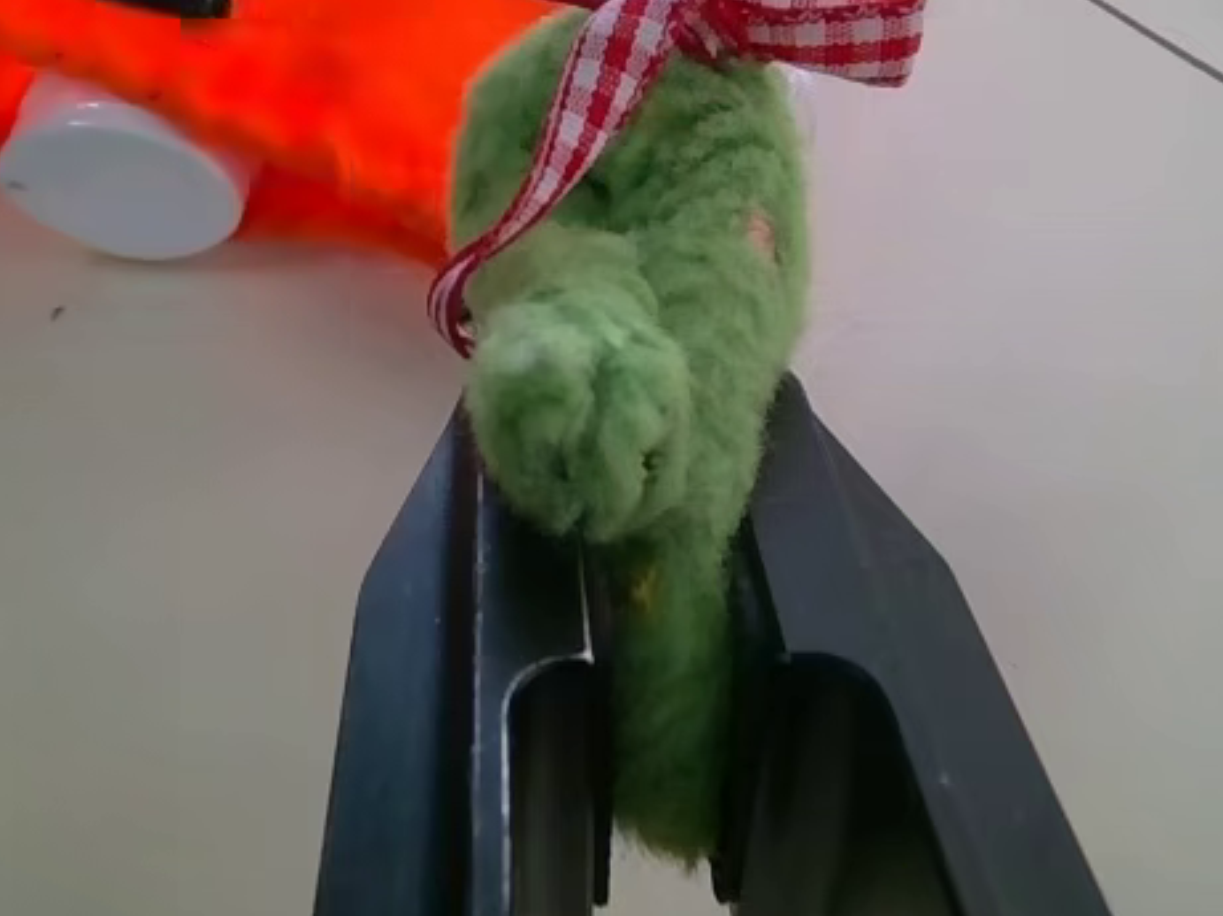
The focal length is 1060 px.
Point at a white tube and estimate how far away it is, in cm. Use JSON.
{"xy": [126, 168], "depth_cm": 17.7}
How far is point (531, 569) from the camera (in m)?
0.063
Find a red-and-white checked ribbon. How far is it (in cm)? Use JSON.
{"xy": [720, 9], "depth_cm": 8.9}
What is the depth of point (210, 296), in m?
0.184
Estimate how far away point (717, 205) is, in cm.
8.0
